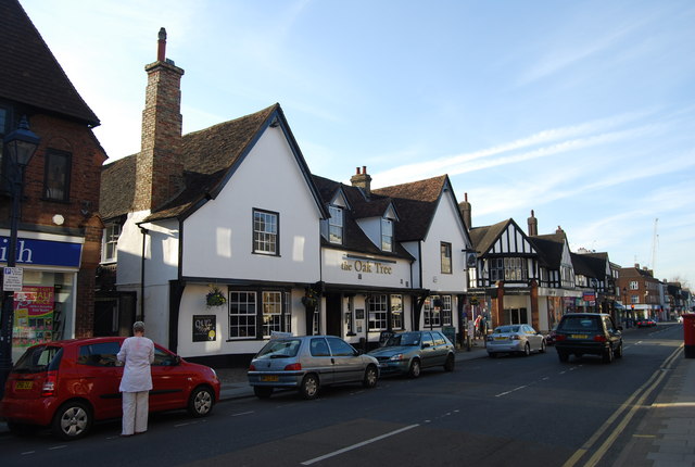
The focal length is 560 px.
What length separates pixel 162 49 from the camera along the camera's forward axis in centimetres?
1956

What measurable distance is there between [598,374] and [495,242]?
97.9 ft

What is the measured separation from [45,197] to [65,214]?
2.25ft

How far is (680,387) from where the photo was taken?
1362cm

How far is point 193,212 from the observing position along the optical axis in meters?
18.0

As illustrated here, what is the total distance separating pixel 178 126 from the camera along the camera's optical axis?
19656 mm

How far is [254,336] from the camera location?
19969 millimetres

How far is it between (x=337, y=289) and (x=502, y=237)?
27636 mm

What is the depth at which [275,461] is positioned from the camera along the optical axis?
23.7 ft

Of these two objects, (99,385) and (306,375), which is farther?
(306,375)

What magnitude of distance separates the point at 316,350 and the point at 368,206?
51.1 feet

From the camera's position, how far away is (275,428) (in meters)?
9.51

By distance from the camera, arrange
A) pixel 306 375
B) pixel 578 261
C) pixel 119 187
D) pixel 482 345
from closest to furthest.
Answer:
pixel 306 375 < pixel 119 187 < pixel 482 345 < pixel 578 261

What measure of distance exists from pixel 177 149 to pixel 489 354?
16.9 m

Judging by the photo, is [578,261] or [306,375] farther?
[578,261]

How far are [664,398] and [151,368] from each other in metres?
10.7

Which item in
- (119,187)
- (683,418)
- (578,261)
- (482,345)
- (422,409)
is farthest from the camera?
(578,261)

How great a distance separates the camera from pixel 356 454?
7.54 meters

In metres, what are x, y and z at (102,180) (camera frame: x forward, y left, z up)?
(24.28, 10.63, 2.29)

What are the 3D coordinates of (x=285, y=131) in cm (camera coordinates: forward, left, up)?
(2166, 242, 393)

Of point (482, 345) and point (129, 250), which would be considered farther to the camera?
point (482, 345)

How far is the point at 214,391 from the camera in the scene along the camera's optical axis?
11.3m

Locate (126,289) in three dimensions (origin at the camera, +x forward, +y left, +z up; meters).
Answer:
(19.41, 7.67, -1.94)
